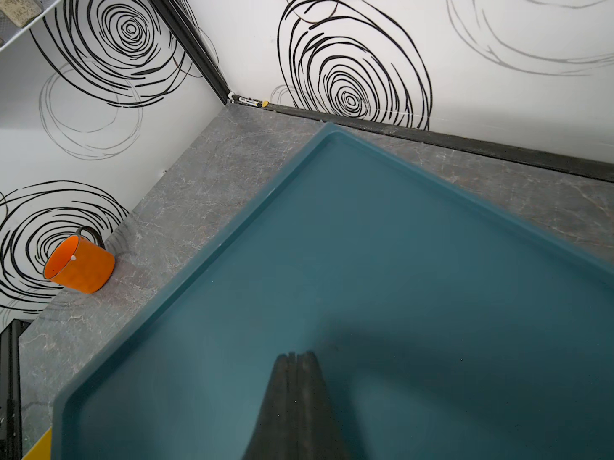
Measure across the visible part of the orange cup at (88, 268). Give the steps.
True size ≈ 11.3 cm
Opposite edges: (59, 245), (105, 282)
Size in the image = √((105 − 59)² + (282 − 245)²) = 59 px
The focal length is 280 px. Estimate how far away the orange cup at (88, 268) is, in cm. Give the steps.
Distance = focal length × true size ÷ size in the image = 280 × 11.3 ÷ 59 = 53.6 cm
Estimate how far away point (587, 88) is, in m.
0.28
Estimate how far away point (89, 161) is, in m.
0.67
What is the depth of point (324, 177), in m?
0.14
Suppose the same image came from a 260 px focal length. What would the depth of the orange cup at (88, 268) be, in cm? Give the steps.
Distance = focal length × true size ÷ size in the image = 260 × 11.3 ÷ 59 = 49.8 cm
